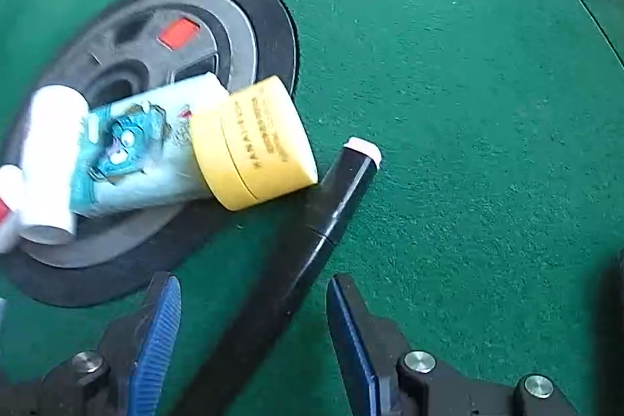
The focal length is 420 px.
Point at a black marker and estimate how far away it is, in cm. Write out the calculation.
Location: (307, 242)
Endpoints: (243, 305), (283, 331)
Apparent size = √((283 − 243)² + (331 − 305)²) = 48 px
True size ≈ 1.5 cm
Distance from the camera = focal length × true size / apparent size = 420 × 1.5 / 48 = 13.1 cm
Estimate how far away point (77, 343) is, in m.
0.160
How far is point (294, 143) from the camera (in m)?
0.126
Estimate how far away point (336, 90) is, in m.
0.163
